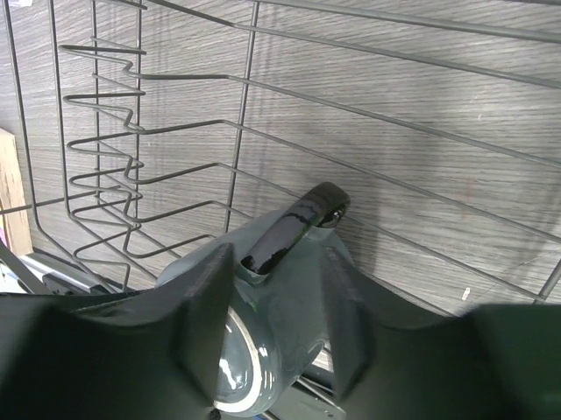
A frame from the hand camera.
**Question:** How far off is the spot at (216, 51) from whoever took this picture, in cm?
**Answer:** 25 centimeters

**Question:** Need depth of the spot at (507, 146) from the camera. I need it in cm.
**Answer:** 17 centimeters

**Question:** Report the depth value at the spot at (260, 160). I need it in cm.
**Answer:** 25 centimeters

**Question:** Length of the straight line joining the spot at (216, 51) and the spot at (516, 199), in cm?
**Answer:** 21 centimeters

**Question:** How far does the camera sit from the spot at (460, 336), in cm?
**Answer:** 4 centimeters

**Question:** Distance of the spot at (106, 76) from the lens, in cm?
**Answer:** 33 centimeters

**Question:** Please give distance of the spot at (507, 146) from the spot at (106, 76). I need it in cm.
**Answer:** 34 centimeters

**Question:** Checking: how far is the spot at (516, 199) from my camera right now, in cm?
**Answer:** 17 centimeters

